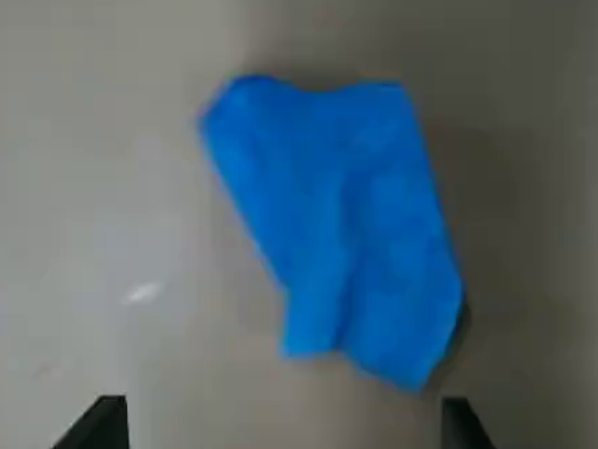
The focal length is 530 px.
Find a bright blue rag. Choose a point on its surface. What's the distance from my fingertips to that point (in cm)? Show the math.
Where the fingertips would meet: at (287, 405), depth ~ 15.6 cm
Bright blue rag: at (327, 171), depth ~ 27.6 cm
Forward = object depth - fingertip depth = 27.6 - 15.6 = 12.0 cm
Right of the fingertips ~ 1.4 cm
Down from the fingertips ~ -8.3 cm
Distance = sqrt(forward**2 + right**2 + down**2) = sqrt(12.0**2 + 1.4**2 + (-8.3)**2) = 14.7 cm
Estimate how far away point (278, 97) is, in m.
0.27
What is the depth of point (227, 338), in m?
0.30
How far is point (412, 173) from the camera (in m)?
0.28
